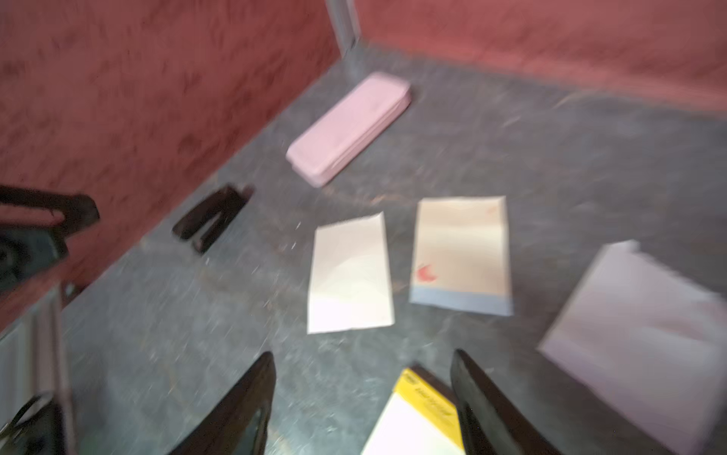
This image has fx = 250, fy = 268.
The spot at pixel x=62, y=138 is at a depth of 36.8 centimetres.
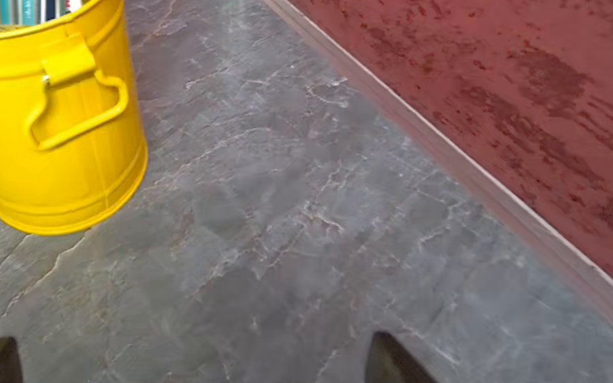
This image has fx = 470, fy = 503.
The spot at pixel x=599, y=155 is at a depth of 28.9 centimetres.
